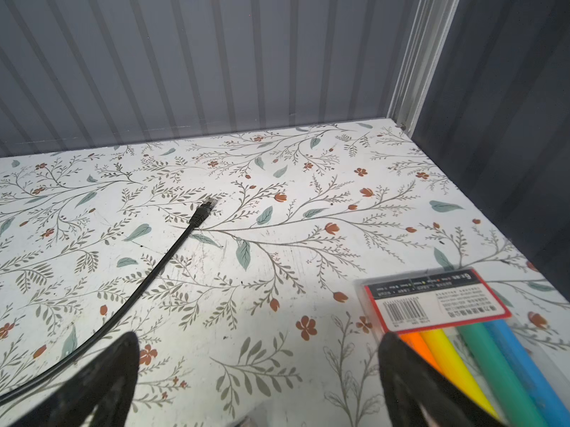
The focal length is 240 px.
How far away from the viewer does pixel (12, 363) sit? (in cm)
Close to 17.3 cm.
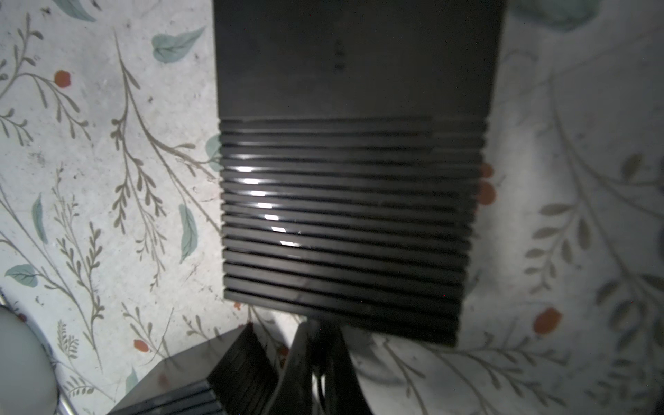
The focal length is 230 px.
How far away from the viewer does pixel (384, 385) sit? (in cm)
Close to 9.4 cm.
